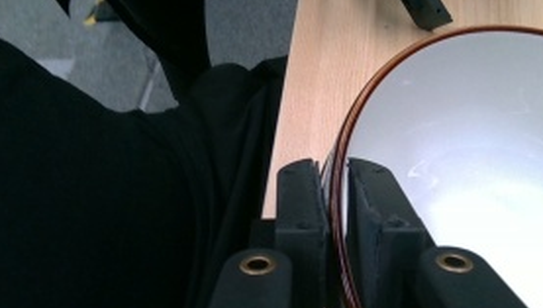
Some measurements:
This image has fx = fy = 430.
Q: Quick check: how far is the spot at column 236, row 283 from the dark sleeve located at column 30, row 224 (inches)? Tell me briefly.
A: About 7.8 in apart.
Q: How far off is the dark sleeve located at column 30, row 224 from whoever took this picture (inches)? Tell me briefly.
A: 8.7 in from the camera.
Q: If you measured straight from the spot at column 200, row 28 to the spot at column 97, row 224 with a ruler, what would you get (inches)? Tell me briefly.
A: About 11.6 in, straight-line.
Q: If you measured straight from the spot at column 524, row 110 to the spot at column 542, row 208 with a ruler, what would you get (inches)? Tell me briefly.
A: Straight line: 1.5 in.
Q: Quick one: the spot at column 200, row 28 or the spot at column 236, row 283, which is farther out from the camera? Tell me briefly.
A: Looks like the spot at column 200, row 28.
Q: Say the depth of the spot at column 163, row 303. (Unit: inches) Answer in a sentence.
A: The spot at column 163, row 303 sits about 10.4 in away.
